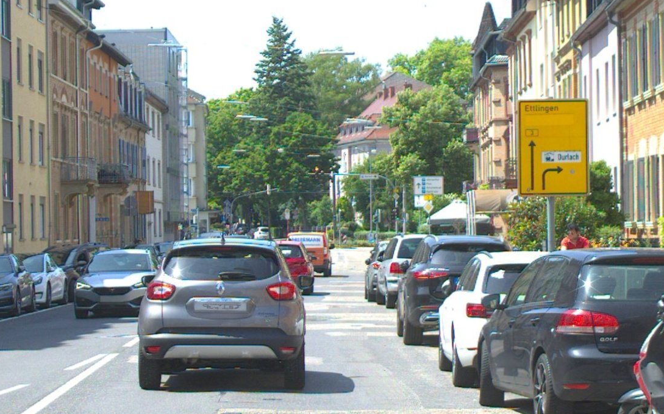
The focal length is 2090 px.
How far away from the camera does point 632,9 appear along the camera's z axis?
57109 millimetres

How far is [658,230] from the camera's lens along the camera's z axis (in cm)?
5304

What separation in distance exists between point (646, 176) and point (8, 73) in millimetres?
22104

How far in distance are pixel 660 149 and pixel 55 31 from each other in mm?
31933

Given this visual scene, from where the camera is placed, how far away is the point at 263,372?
68.5ft

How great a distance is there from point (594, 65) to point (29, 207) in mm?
19897

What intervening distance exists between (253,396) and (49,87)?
56.4 meters

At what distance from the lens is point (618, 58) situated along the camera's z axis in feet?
207

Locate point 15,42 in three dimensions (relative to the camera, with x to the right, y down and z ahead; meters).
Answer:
(-10.54, -5.44, 69.34)

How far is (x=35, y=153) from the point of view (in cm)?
7301

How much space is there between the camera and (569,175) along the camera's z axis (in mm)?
44623

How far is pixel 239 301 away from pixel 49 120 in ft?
186

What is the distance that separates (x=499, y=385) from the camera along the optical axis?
19509 millimetres

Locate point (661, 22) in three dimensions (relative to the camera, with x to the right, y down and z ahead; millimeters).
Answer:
(8301, -4640, 53243)

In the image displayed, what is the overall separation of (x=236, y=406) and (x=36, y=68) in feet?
177

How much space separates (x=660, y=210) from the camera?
175ft

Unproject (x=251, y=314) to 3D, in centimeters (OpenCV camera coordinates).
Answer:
(-81, 107, 2092)

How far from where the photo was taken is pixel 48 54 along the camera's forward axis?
251ft
